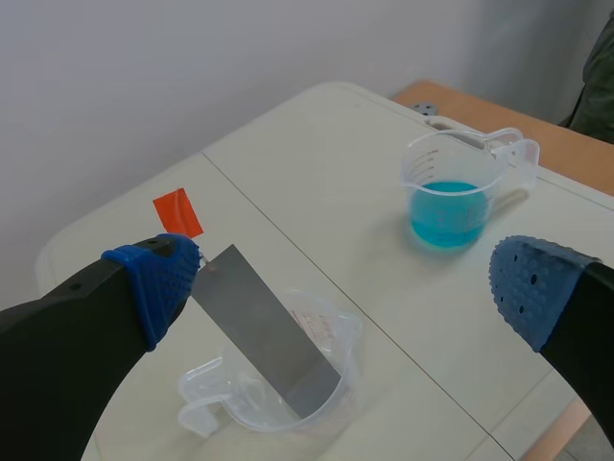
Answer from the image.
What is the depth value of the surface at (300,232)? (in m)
About 0.422 m.

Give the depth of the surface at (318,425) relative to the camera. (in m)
It's roughly 0.286 m from the lens.

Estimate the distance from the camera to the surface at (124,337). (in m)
The camera is 0.084 m from the surface at (124,337).

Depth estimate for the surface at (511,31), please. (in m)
Approximately 1.164 m.

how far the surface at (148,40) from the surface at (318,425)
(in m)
The distance is about 0.610 m.

